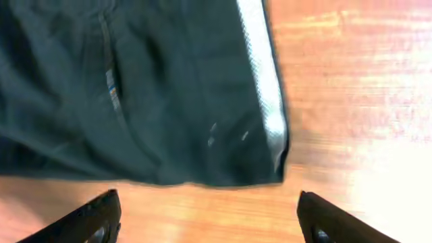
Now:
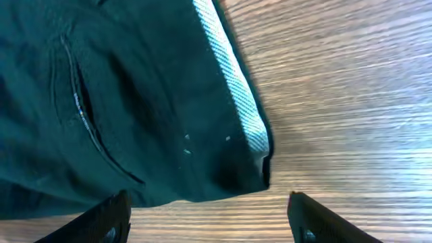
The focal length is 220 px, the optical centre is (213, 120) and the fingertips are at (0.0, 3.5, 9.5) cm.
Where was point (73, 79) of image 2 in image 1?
[107, 57]
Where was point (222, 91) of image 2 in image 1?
[251, 92]
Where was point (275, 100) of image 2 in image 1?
[294, 101]
